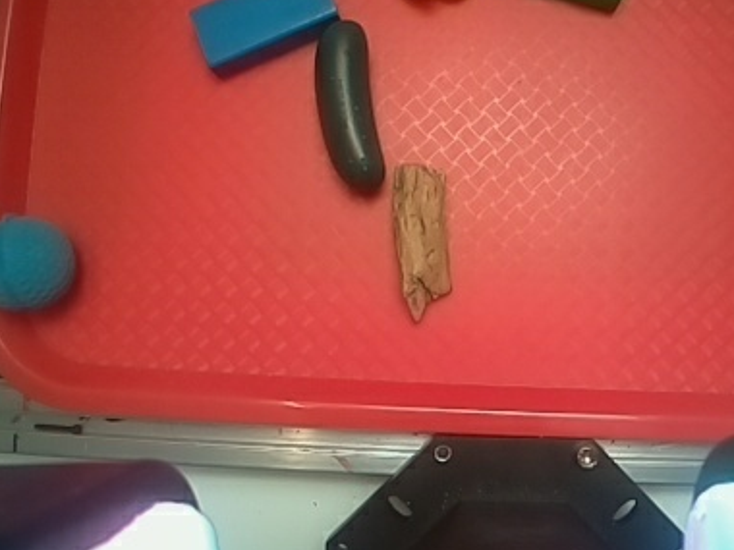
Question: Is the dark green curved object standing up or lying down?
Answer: It is lying down on the tray.

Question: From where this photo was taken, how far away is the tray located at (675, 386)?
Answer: 0.277 metres

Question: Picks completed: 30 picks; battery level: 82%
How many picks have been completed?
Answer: 30 picks have been completed.

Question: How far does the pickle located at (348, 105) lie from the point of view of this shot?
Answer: 0.280 metres

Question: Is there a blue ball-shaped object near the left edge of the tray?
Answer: Yes, a round blue object sits at the left edge of the tray.

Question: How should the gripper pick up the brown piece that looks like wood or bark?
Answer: Grip it gently across its narrow middle, since its rough surface might crumble.

